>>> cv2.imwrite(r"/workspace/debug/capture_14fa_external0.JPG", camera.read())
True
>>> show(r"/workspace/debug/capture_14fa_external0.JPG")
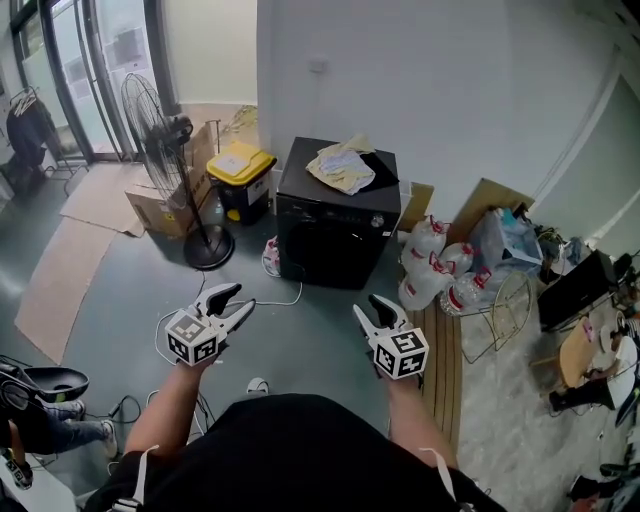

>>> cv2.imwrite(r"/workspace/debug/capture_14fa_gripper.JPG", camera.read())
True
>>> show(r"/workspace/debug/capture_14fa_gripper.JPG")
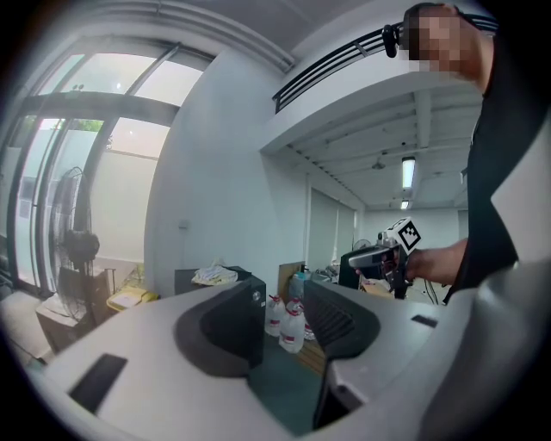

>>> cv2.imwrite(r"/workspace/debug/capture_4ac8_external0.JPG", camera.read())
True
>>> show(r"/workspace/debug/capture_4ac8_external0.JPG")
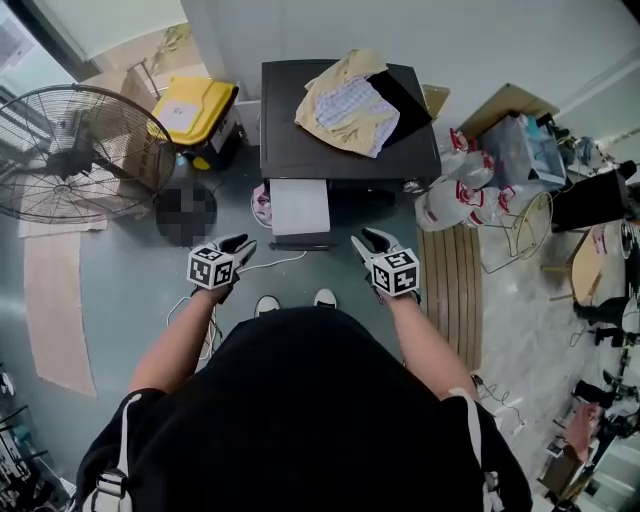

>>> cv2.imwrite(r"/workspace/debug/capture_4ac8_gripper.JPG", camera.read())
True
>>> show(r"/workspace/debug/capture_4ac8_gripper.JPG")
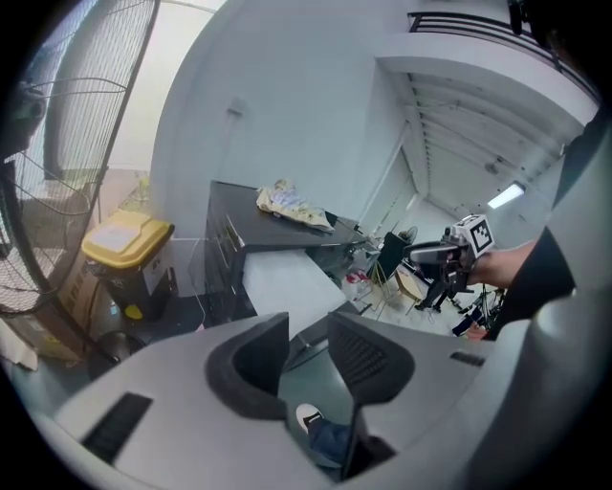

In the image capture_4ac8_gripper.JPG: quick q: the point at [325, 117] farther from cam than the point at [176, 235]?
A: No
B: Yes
B
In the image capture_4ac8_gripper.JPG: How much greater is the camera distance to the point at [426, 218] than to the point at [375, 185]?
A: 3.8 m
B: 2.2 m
B
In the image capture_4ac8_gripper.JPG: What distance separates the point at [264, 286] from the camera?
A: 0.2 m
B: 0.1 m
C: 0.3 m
C
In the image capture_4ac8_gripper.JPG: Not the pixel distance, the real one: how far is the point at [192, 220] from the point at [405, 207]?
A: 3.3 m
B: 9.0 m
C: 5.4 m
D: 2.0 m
C
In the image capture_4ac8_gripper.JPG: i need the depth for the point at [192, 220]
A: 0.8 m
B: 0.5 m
A
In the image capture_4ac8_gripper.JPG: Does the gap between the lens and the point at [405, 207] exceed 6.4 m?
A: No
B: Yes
A
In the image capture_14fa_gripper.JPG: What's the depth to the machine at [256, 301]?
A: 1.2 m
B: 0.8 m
B
